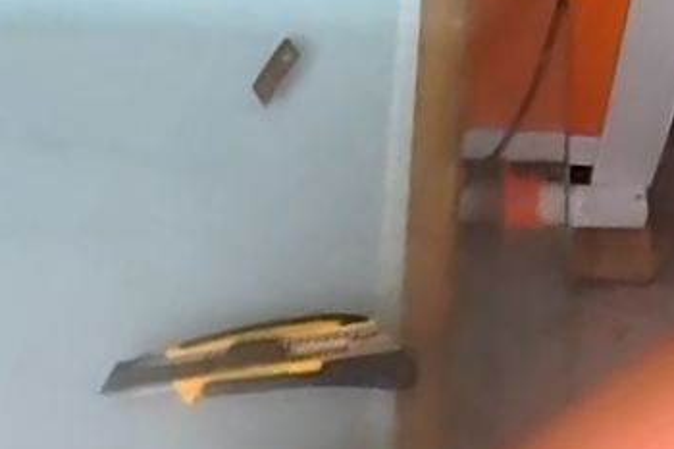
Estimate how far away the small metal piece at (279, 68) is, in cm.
68.0
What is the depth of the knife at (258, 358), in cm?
58.9
